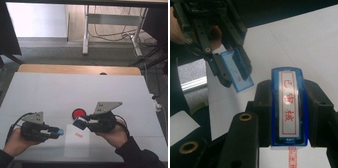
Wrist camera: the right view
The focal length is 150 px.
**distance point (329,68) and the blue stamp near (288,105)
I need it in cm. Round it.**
Roughly 28 cm.

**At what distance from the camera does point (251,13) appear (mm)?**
Roughly 1176 mm.

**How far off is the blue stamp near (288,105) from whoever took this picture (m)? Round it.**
Roughly 0.08 m.

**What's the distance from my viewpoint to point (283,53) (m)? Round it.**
Roughly 0.38 m.

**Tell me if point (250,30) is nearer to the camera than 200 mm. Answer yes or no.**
No.

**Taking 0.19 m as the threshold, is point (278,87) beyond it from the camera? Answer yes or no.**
No.

